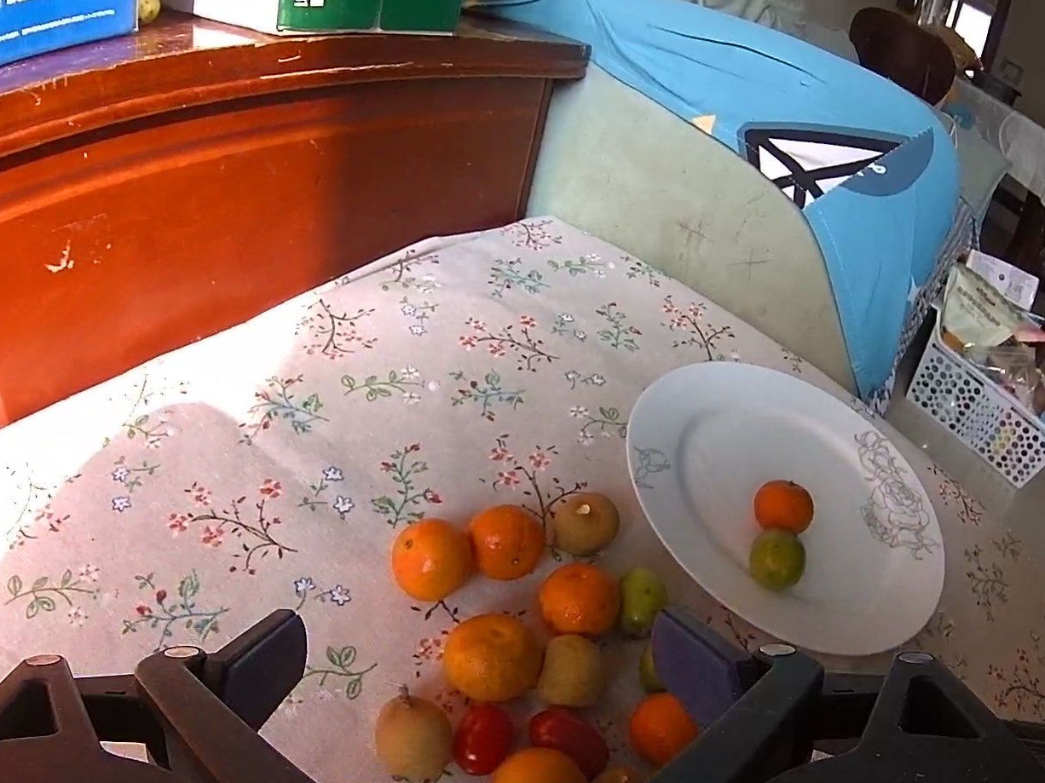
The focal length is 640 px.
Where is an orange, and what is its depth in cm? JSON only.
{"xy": [491, 654], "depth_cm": 21.2}
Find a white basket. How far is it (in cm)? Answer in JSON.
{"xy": [989, 419], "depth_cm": 97.2}
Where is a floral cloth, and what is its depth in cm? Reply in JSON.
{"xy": [250, 473], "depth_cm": 28.4}
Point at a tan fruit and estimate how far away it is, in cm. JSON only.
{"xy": [572, 670], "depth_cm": 21.9}
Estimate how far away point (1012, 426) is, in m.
0.933
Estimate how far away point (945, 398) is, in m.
1.040
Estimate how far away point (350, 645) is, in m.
0.234
